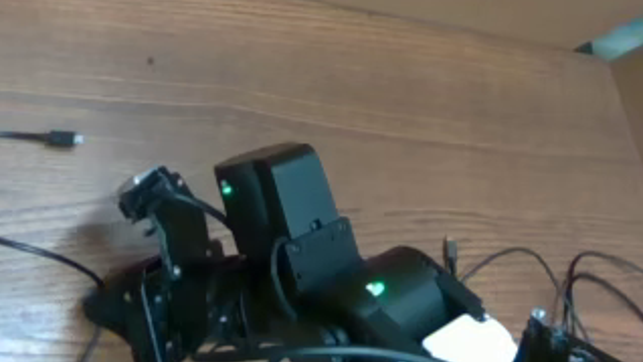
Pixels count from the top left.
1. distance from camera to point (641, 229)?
about 98.1 cm
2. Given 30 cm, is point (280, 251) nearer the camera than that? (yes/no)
no
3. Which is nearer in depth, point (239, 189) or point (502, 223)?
point (239, 189)
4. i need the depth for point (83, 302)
about 54.1 cm
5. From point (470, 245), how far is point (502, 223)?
about 6.5 cm
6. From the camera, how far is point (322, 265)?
about 39.9 cm
